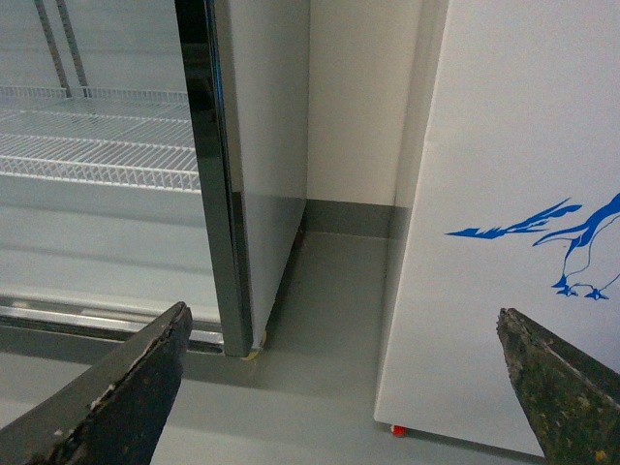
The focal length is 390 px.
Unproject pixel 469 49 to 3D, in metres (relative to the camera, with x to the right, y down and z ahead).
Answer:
(0.121, -0.143, 0.292)

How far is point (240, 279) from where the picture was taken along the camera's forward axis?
0.545 metres

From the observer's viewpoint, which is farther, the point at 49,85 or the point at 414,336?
the point at 49,85

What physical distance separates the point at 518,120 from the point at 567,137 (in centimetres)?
4.1

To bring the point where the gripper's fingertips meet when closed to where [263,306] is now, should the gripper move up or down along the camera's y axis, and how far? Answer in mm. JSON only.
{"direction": "down", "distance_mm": 94}

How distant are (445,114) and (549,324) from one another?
0.260m

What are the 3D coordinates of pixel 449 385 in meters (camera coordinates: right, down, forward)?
(0.185, 0.195, 0.509)

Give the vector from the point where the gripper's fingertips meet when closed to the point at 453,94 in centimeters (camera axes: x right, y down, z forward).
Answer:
(10.8, -13.8, 21.1)

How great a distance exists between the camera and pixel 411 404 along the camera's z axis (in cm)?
54.9

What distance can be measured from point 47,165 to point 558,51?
64.8cm

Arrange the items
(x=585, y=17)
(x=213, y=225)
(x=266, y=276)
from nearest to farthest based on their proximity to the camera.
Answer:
1. (x=585, y=17)
2. (x=213, y=225)
3. (x=266, y=276)

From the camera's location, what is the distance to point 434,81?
1.026 ft

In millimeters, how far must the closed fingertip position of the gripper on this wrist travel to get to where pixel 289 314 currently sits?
711

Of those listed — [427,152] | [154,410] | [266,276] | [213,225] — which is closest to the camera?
[154,410]

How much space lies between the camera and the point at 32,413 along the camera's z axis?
0.205ft

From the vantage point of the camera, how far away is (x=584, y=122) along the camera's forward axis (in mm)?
302

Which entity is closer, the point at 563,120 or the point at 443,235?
the point at 563,120

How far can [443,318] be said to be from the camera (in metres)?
0.444

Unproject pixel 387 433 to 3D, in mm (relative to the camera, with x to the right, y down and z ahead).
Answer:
(125, 312, 613)

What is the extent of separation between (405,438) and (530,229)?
0.411 meters

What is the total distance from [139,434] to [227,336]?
21.90 inches

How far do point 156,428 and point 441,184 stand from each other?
332mm

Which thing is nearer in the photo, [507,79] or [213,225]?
[507,79]

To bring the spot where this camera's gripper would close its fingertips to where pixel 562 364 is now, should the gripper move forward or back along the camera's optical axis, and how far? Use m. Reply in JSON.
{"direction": "back", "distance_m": 0.025}

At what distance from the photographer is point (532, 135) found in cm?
31.6

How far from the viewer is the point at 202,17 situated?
0.335 meters

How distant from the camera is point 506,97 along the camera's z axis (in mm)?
304
